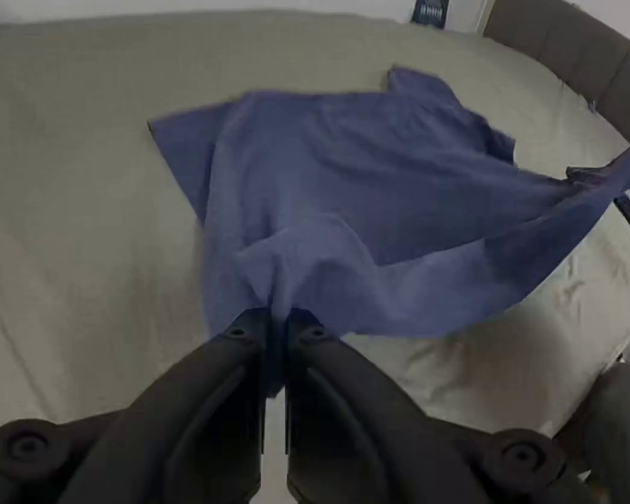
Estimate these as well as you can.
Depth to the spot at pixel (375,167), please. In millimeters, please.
448 millimeters
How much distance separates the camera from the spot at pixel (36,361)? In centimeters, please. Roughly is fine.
23 centimeters
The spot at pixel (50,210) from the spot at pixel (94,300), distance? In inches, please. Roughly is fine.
5 inches
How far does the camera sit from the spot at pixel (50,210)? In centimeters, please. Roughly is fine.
31 centimeters
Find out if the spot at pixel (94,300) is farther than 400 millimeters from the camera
No
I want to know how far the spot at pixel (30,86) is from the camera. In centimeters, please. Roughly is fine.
41 centimeters
